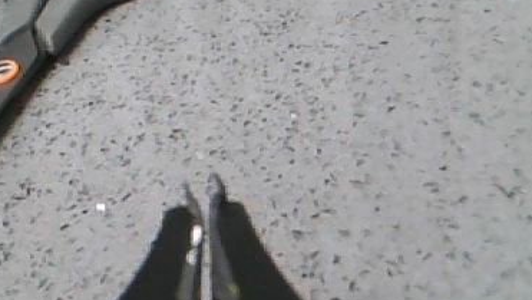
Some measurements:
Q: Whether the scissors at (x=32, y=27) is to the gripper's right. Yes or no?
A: no
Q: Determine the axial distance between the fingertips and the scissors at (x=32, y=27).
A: 14.2 cm forward.
